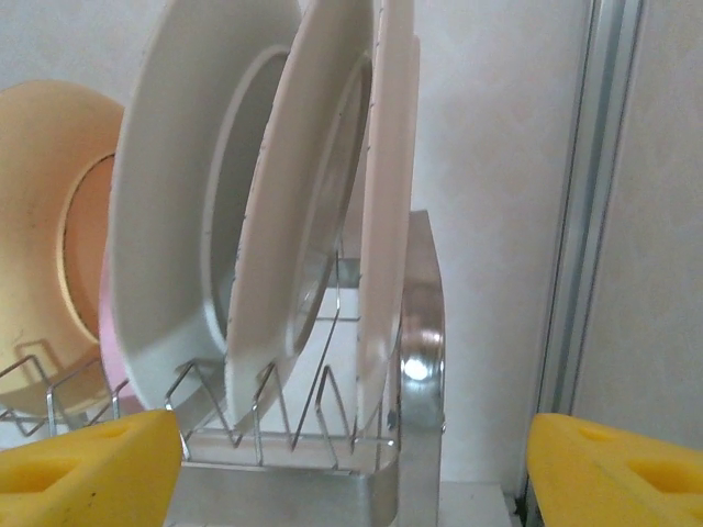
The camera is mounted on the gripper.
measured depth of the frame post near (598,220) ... 403 mm
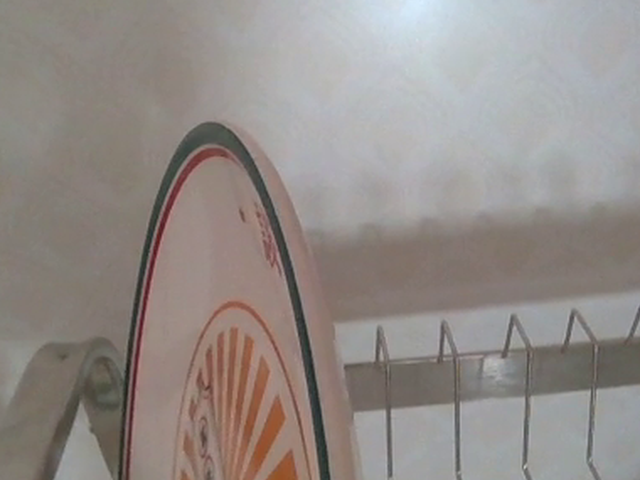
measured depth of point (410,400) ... 303 mm
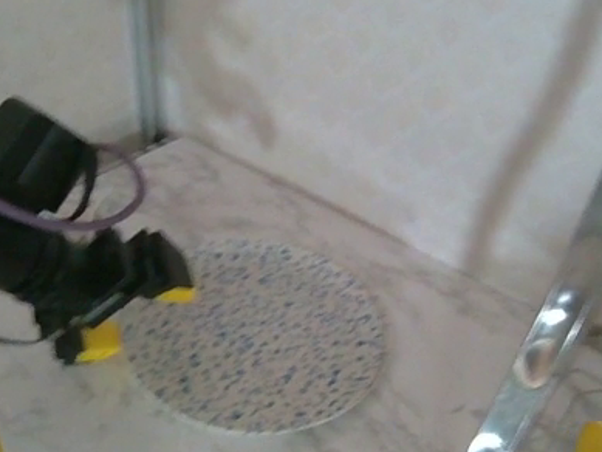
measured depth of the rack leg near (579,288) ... 308 mm
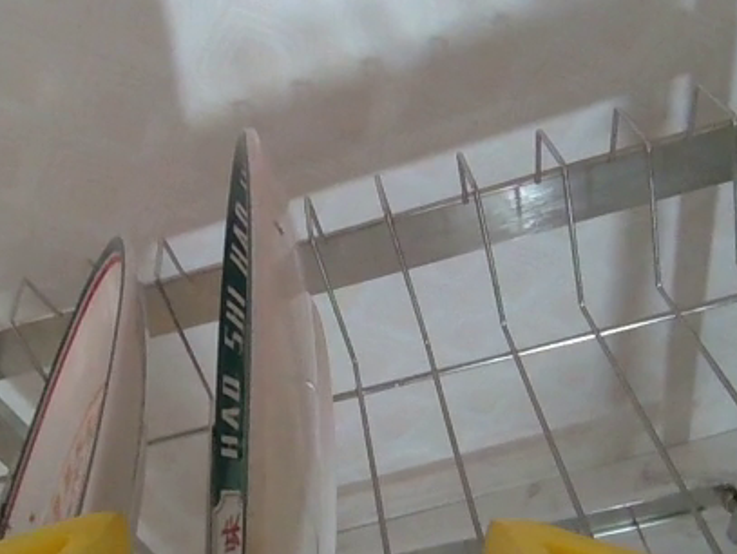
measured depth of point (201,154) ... 324 mm
